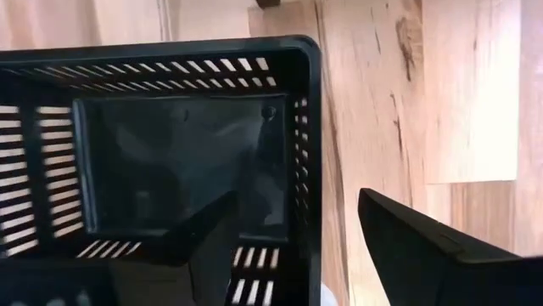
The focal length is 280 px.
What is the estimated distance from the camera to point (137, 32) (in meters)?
0.155

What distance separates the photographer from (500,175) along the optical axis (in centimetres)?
14.3

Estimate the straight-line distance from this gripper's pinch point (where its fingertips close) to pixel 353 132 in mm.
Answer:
58

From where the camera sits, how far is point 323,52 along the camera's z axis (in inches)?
5.68

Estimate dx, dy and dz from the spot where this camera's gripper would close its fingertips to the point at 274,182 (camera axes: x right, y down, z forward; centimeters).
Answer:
(-1.2, -0.3, 4.6)

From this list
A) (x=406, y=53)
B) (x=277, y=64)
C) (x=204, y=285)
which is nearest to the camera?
(x=204, y=285)

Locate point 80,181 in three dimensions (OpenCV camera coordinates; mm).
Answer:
(-121, 17, 167)

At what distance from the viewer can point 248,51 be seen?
0.094 metres

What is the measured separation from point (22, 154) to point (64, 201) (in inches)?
1.36

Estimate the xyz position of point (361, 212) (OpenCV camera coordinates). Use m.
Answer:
(0.032, 0.022, 0.106)

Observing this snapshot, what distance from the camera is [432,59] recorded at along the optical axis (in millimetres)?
139

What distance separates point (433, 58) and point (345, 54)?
0.143ft

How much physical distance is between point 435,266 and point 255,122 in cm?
11.0

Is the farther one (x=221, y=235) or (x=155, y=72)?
(x=155, y=72)

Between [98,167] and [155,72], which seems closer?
[155,72]

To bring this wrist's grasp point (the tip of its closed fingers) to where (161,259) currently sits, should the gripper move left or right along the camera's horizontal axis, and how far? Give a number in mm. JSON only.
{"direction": "left", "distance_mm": 34}

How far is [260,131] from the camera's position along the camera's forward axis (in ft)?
0.497

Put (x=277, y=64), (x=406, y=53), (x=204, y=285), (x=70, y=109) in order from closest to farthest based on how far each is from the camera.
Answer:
(x=204, y=285), (x=277, y=64), (x=406, y=53), (x=70, y=109)

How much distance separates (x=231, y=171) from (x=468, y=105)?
0.130m

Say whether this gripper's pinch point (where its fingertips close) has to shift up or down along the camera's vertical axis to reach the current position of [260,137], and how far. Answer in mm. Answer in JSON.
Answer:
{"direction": "up", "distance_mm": 28}

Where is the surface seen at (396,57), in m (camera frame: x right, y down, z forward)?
(0.061, -0.050, 0.141)

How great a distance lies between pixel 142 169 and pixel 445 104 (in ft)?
0.566

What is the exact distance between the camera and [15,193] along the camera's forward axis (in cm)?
13.8

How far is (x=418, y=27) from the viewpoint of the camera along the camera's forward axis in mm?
137

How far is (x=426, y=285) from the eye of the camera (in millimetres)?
66

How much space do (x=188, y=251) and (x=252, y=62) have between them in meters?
0.074

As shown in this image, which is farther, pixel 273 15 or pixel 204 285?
pixel 273 15
